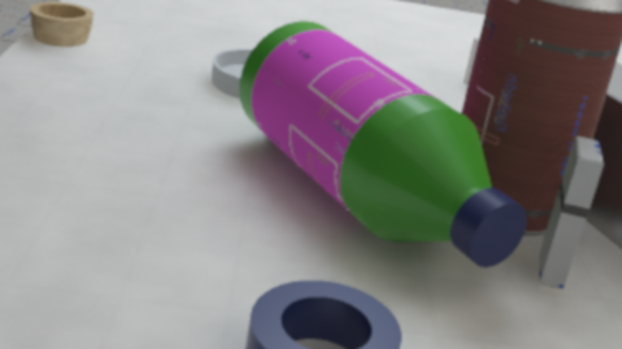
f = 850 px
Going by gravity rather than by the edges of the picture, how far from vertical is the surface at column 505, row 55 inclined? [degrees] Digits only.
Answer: 0
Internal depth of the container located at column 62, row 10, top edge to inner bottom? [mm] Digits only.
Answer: 14
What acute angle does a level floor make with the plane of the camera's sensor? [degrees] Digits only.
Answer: 64
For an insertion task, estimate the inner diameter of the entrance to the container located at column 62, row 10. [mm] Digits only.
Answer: 30
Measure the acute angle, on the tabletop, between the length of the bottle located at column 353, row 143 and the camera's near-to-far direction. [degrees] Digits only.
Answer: 35
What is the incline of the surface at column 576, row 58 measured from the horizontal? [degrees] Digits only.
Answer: 90
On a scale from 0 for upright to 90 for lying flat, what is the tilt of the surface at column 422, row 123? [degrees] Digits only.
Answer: 55
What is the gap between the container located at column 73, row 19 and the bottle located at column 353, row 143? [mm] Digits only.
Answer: 151
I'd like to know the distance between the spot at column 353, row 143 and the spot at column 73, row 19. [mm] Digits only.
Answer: 258
